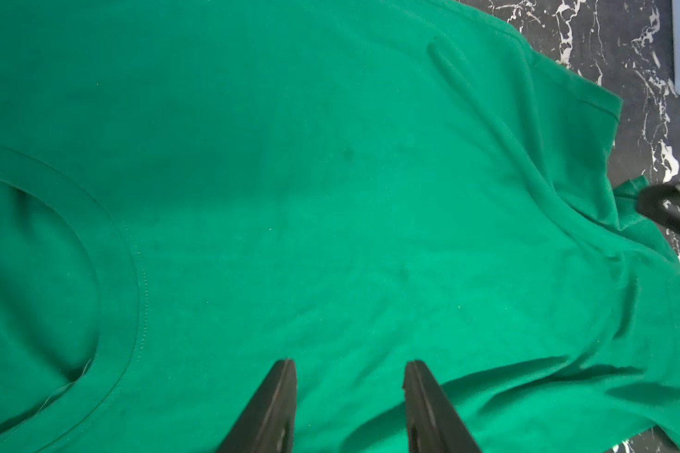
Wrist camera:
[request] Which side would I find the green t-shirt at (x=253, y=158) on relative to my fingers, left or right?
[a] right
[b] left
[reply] b
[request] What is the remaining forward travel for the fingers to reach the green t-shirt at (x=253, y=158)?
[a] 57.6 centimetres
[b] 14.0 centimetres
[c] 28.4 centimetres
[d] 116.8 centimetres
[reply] b
